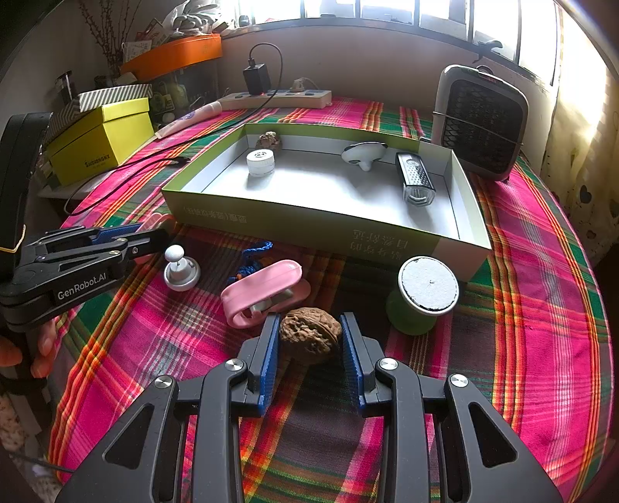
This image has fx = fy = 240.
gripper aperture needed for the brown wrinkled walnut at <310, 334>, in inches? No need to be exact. 1 inch
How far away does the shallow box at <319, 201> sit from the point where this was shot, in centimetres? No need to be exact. 19 centimetres
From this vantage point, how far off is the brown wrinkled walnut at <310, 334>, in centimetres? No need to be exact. 10 centimetres
